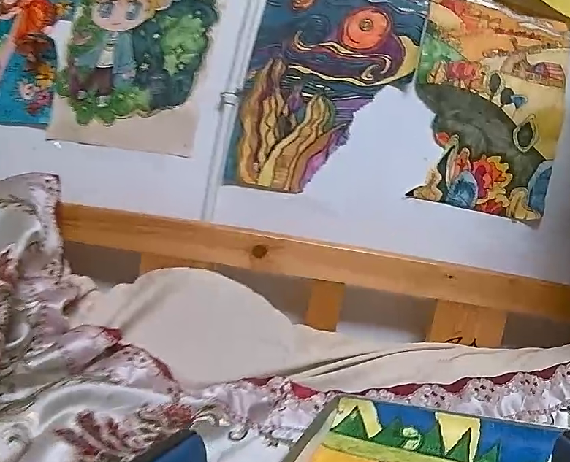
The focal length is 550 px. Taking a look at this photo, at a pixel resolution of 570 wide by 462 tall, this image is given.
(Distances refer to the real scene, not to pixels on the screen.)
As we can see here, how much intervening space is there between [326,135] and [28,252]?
1.525 feet

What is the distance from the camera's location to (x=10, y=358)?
499 mm

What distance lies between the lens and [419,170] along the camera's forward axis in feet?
2.720

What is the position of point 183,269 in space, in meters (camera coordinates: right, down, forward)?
(-0.140, 0.050, 0.732)

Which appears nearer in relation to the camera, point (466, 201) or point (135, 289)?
point (135, 289)

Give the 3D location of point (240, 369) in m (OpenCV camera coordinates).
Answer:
(-0.056, 0.167, 0.647)

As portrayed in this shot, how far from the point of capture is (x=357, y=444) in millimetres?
560

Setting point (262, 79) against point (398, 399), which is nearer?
point (398, 399)

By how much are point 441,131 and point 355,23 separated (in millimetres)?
220

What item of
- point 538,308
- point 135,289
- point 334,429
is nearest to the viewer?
point 334,429

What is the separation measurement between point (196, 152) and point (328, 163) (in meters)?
0.204

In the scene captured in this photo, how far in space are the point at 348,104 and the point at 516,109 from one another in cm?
27.3

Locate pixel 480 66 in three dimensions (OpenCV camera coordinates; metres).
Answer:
(0.304, -0.275, 0.810)

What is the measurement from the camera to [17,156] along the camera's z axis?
838mm

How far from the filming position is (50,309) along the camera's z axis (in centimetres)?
58.8

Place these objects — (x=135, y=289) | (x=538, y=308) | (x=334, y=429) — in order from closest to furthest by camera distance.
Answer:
(x=334, y=429) < (x=135, y=289) < (x=538, y=308)

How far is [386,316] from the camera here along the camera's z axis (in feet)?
2.599

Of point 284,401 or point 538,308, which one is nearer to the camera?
point 284,401

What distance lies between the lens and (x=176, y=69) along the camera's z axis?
0.823 metres

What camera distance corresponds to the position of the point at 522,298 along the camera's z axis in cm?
77.5

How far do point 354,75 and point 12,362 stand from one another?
2.043 ft

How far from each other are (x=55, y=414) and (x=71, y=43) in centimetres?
62.1

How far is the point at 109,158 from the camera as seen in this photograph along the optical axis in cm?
83.5
